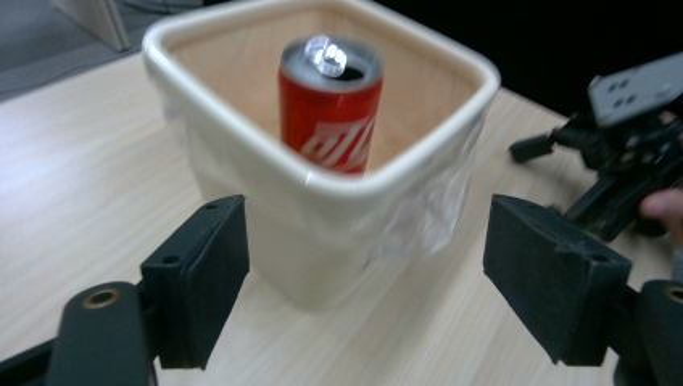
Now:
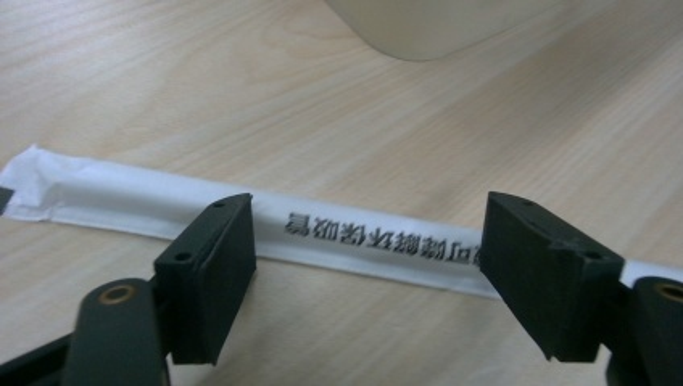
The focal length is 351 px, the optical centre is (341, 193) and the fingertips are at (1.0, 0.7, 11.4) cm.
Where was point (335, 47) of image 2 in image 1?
[277, 315]
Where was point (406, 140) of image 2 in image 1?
[329, 374]
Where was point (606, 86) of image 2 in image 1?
[438, 293]
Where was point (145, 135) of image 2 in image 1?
out of view
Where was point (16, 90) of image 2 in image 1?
out of view
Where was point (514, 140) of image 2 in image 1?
[390, 352]
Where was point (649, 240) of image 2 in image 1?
out of view
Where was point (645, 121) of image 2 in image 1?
[462, 312]
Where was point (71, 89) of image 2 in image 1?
out of view
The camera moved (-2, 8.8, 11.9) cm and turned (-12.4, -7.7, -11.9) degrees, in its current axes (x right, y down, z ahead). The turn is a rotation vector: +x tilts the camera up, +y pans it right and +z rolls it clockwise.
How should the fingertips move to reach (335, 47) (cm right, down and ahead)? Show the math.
In image 1: (277, 315)
Lens distortion: small
With the camera's turn undone = (277, 315) rotated by (12.4, 7.7, 11.9) degrees = (312, 224)
Disparity in y = 224 − 47 = 177 px
Pixels from centre = 224 − 193 = 31 px
Depth = (focal length × move down − pixels from centre × move ahead) ÷ disparity = (351 × 8.8 − 31 × 11.9) ÷ 177 = (3088.8 − 368.9) ÷ 177 = 2719.9 ÷ 177 = 15.4 cm
Right of the camera = (x − centre x) × depth ÷ focal length = (335 − 341) × 15.4 ÷ 351 = -0.3 cm
Down from the camera = (y − centre y) × depth ÷ focal length = (47 − 193) × 15.4 ÷ 351 = -6.4 cm
Offset = (right, down, depth) − fingertips = (-0.3, -6.4, 15.4) − (1.0, 0.7, 11.4) = (-1.3, -7.1, 4.0) cm
Between the fingers? no
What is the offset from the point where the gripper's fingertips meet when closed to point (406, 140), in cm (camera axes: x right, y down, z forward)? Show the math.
In image 1: (329, 374)
Lens distortion: small
With the camera's turn undone = (329, 374) rotated by (12.4, 7.7, 11.9) degrees = (349, 285)
Disparity in y = 285 − 140 = 145 px
Pixels from centre = 285 − 193 = 92 px
Depth = (focal length × move down − pixels from centre × move ahead) ÷ disparity = (351 × 8.8 − 92 × 11.9) ÷ 145 = (3088.8 − 1094.8) ÷ 145 = 1994 ÷ 145 = 13.8 cm
Right of the camera = (x − centre x) × depth ÷ focal length = (406 − 341) × 13.8 ÷ 351 = 2.6 cm
Down from the camera = (y − centre y) × depth ÷ focal length = (140 − 193) × 13.8 ÷ 351 = -2.1 cm
Offset = (right, down, depth) − fingertips = (2.6, -2.1, 13.8) − (1.0, 0.7, 11.4) = (1.6, -2.8, 2.4) cm
Between the fingers? no
